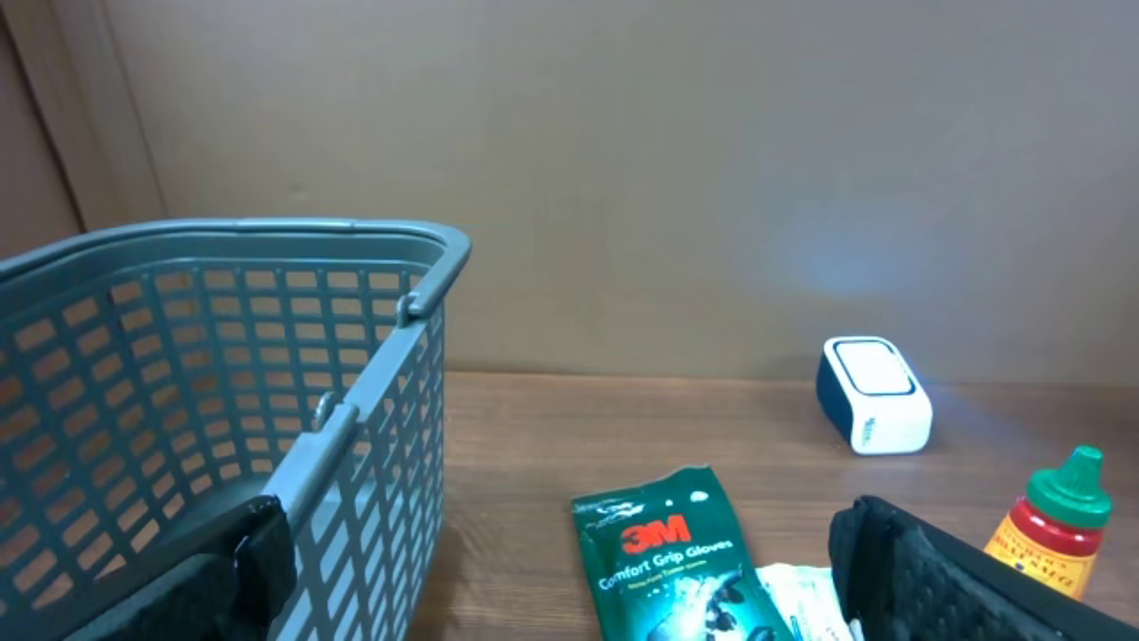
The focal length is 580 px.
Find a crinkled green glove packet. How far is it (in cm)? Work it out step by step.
Location: (678, 590)
Edges: (593, 594), (746, 551)
Span in pixels = sqrt((746 - 593)**2 + (594 - 551)**2) = 159 px
True span ~ 12.6 cm
Distance = focal length * true span / span in pixels = 580 * 12.6 / 159 = 46.0 cm
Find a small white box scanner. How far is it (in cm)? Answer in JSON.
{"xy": [872, 394], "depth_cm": 62.5}
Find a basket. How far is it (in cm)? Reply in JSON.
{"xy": [200, 332], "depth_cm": 50.6}
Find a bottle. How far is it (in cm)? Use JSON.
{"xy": [1045, 540], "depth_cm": 33.8}
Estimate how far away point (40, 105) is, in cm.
58.6
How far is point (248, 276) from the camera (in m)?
0.489
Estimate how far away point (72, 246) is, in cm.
41.4
